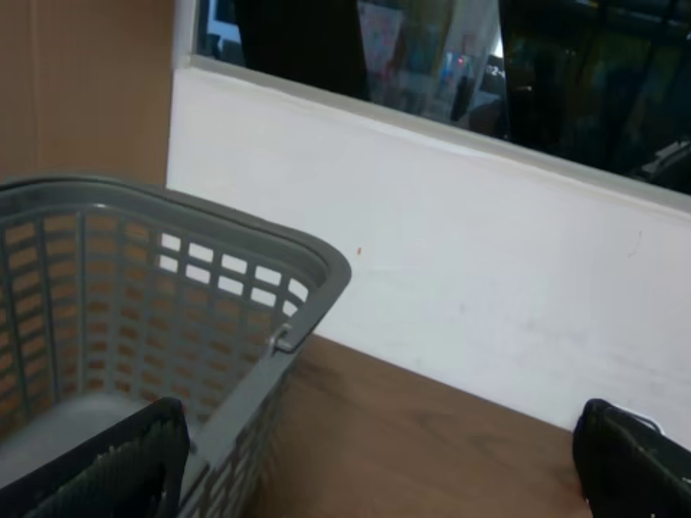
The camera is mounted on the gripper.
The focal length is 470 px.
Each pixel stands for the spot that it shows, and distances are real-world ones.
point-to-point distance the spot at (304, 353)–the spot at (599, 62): 57 centimetres.
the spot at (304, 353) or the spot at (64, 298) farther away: The spot at (304, 353).
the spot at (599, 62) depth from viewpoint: 57 centimetres.
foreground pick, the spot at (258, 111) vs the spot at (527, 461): The spot at (527, 461).
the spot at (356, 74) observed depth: 67 centimetres.
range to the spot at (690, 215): 55 centimetres.
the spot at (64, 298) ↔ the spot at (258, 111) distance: 38 centimetres.
